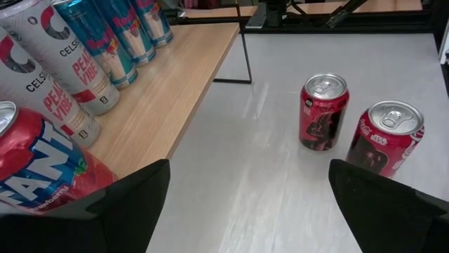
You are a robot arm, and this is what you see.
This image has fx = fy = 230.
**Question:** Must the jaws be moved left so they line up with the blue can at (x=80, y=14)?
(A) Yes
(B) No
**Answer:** (A) Yes

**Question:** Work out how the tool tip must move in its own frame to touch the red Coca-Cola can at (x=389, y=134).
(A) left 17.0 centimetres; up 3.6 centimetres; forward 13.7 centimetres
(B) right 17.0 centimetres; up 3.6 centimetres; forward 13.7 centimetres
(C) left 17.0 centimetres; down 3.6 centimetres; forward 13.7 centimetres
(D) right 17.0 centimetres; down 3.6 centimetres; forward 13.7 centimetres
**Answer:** (D) right 17.0 centimetres; down 3.6 centimetres; forward 13.7 centimetres

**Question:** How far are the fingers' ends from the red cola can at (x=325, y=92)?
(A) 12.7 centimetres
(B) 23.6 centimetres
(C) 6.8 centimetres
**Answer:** (B) 23.6 centimetres

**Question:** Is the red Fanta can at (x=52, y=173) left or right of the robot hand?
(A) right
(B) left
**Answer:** (B) left

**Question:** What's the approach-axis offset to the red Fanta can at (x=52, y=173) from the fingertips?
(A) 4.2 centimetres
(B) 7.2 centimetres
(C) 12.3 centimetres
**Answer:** (A) 4.2 centimetres

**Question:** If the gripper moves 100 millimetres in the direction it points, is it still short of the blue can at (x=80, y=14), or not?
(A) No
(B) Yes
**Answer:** (B) Yes

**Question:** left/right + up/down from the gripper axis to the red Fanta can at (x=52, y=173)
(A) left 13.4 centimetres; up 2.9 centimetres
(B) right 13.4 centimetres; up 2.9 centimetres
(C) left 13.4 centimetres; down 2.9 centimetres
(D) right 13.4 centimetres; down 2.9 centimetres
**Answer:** (C) left 13.4 centimetres; down 2.9 centimetres

